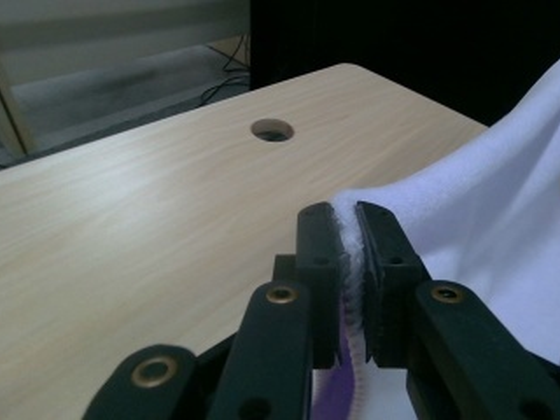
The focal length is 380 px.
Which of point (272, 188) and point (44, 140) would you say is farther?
point (44, 140)

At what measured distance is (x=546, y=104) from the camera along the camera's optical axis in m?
0.239

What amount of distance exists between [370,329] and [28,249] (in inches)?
10.96

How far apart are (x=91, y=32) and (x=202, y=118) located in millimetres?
1123

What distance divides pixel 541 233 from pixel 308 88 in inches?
13.14

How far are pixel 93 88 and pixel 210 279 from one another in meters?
1.720

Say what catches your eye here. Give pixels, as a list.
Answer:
- towel (496,191)

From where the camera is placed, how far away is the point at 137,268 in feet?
0.907

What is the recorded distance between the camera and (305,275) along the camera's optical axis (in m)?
0.080

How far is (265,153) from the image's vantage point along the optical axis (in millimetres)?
394

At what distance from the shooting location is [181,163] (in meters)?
0.369

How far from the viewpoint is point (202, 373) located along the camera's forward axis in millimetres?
63

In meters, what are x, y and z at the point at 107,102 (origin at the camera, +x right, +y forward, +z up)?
(-0.720, 1.633, 0.452)

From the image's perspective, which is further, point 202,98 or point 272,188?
point 202,98

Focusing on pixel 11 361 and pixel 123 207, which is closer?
pixel 11 361

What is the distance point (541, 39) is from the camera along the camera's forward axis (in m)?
0.694

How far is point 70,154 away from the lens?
362 mm

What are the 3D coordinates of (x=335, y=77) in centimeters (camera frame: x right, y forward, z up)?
(8.2, 55.2, 19.4)
